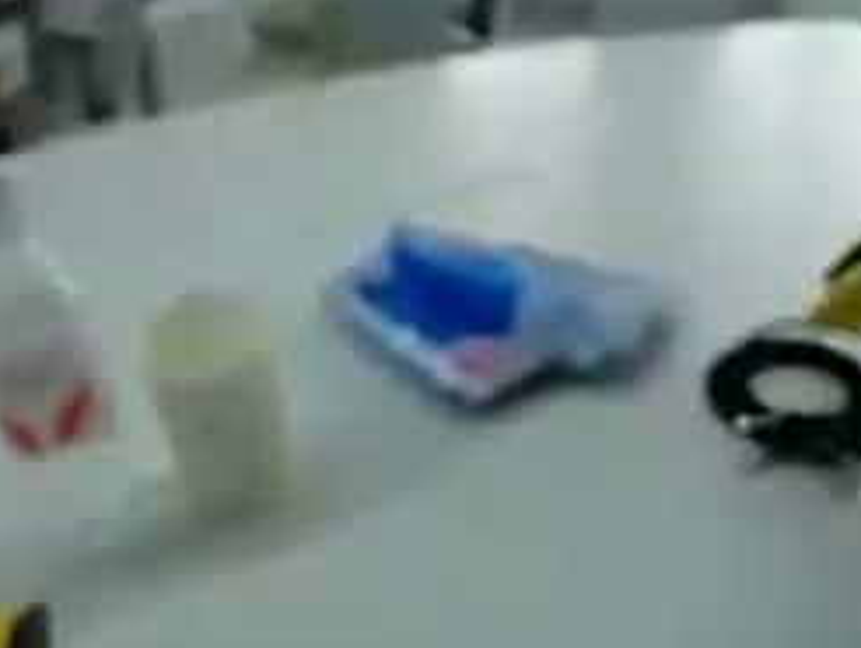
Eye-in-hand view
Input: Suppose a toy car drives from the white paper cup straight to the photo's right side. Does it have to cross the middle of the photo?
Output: yes
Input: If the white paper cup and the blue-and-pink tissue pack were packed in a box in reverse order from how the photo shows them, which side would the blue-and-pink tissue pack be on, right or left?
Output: left
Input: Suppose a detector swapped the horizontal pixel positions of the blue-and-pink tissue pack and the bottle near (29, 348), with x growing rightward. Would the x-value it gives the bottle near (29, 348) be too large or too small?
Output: too large
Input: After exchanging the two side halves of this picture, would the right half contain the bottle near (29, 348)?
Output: yes
